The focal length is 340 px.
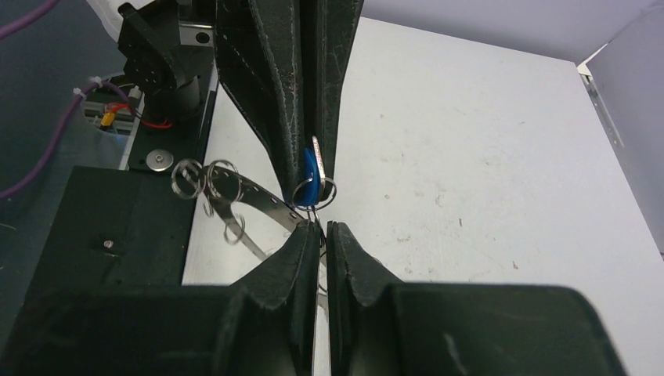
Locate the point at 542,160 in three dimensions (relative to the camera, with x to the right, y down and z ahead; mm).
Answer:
(357, -46, 567)

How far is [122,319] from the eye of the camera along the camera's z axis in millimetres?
31

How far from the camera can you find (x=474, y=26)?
666mm

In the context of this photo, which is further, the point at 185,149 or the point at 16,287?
the point at 185,149

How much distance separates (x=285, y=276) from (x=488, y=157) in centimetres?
53.1

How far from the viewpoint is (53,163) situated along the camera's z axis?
0.371 m

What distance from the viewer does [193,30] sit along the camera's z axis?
0.501 ft

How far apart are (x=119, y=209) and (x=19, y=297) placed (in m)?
0.112

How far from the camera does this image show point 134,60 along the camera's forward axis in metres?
0.330

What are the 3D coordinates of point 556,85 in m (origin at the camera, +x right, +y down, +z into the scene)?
(0.455, -0.204, 0.674)

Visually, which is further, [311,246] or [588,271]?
[588,271]

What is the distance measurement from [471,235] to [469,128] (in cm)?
18.9

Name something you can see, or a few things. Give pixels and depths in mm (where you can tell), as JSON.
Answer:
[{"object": "blue-headed key", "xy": [310, 174], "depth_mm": 123}, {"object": "keyring", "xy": [249, 192]}]

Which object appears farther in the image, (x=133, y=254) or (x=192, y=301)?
(x=133, y=254)

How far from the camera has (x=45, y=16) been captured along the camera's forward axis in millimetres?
452

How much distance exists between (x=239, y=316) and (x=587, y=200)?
0.672m

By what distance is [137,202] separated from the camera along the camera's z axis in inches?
14.66

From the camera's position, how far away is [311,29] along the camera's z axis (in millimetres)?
120
